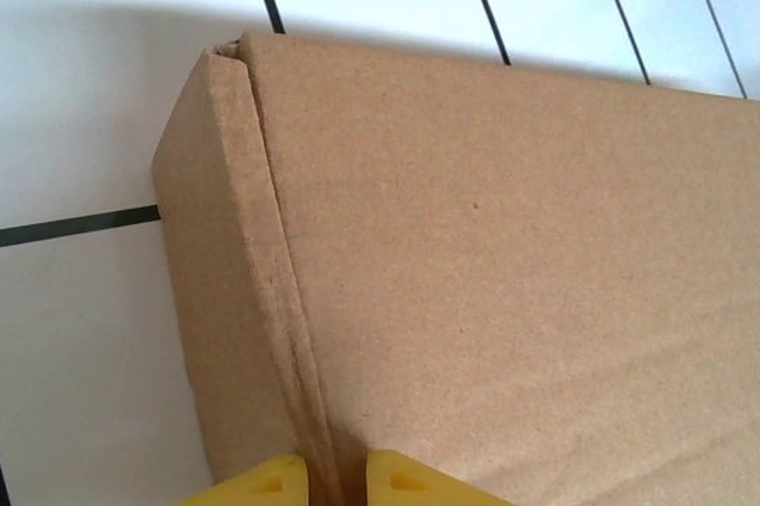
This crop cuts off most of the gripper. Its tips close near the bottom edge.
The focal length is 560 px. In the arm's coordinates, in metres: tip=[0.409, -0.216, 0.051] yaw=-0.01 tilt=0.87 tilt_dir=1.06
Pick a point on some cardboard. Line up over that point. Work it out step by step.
Cardboard: at (488, 272)
Spot straight below the gripper: (235, 471)
Error right in the image ≈ 0.042 m
Error up in the image ≈ 0.043 m
Image right, in the arm's axes = (cos(yaw), sin(yaw)) = (cos(-0.01), sin(-0.01)) = (1.000, -0.010)
Image up, in the arm's axes = (-sin(yaw), cos(yaw)) = (0.010, 1.000)
Move = error right × image right + error up × image up = 0.042 × (1.000, -0.010) + 0.043 × (0.010, 1.000) = (0.042, 0.043) m
Target = tip + move = (0.409, -0.216) + (0.042, 0.043) = (0.451, -0.173) m
Length of the move = √(0.042² + 0.043²) = 0.060 m
Already lined up (within 0.02 m)? 0.060 ≥ 0.02, so no
